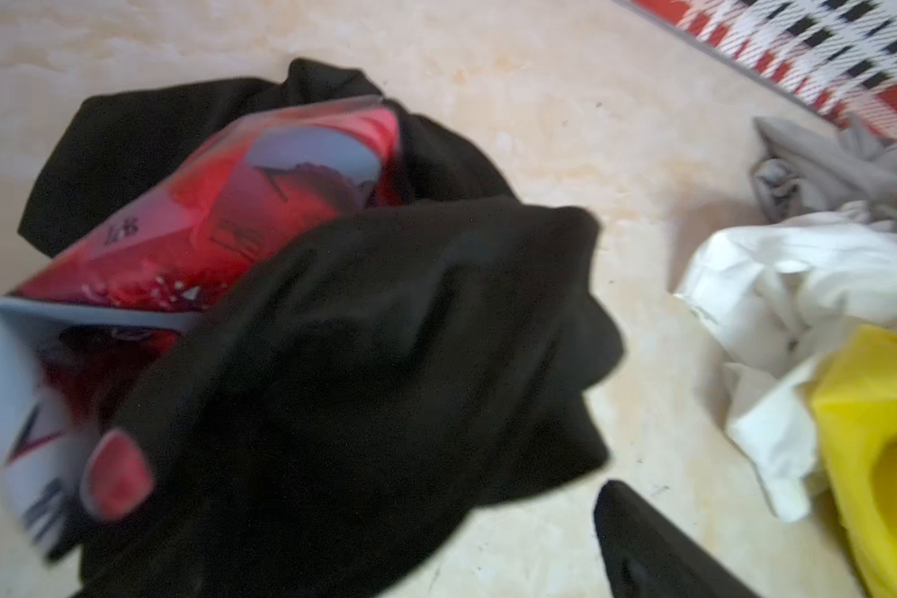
Does the left side of the frame lie nearer to the black soft fabric garment near (133,134) than the right side does? yes
Which side of the frame, right or left, is free of the cloth near (784,285)? left
